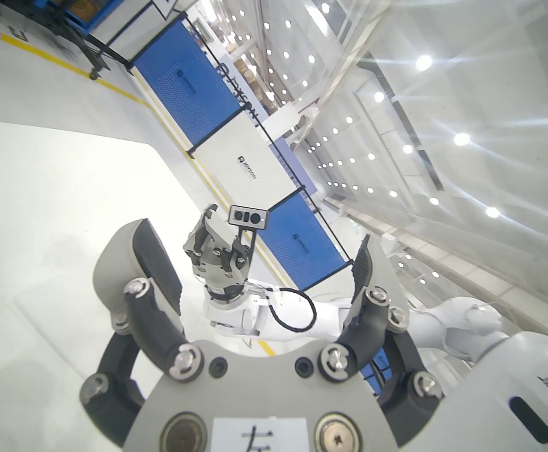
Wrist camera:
Estimate the distance from the camera to point x=270, y=209.
~3.28 m

distance from camera to point x=372, y=27?
~3.63 m

how far away is point x=57, y=159 from the camera in this shot
~0.32 m

How much extra distance from the camera does point x=339, y=47 have compared with point x=144, y=141?
~2.15 m

Compared with point x=488, y=143, is point x=382, y=119 farther from the camera?
yes

